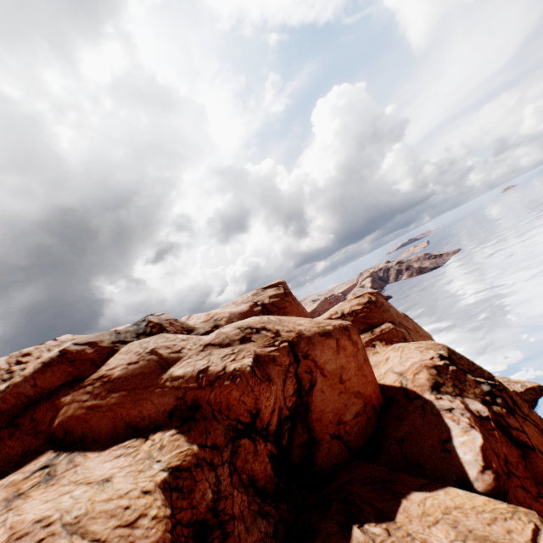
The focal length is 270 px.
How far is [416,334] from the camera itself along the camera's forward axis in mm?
43656

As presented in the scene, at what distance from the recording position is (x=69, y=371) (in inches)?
750

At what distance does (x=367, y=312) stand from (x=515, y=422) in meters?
23.6

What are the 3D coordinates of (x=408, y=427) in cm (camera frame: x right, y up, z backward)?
(1006, -1143, -1994)

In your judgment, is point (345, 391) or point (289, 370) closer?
point (289, 370)

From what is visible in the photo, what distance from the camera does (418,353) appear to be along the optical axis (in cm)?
2553

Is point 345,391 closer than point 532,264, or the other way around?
point 345,391

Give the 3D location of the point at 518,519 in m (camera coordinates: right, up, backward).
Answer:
(10.85, -10.89, -11.91)

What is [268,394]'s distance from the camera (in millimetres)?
17125

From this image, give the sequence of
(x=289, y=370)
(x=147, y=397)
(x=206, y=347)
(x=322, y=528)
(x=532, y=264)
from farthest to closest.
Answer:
1. (x=532, y=264)
2. (x=206, y=347)
3. (x=289, y=370)
4. (x=147, y=397)
5. (x=322, y=528)

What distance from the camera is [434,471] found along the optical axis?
55.0 ft

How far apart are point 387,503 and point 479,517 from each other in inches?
150

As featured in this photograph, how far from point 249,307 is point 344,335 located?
10.4 m

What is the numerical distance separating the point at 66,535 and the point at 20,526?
189 cm

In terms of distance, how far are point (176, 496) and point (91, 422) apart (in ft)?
25.3

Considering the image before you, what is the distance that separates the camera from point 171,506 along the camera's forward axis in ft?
37.0

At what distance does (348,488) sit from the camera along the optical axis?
14141 mm

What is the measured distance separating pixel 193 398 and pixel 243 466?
4.73 meters

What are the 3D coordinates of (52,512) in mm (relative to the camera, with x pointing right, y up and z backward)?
(-7662, -8403, -9484)

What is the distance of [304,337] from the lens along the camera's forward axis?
22047mm

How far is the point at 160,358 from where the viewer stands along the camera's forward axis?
19375mm

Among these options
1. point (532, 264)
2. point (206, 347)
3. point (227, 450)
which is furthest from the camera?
point (532, 264)
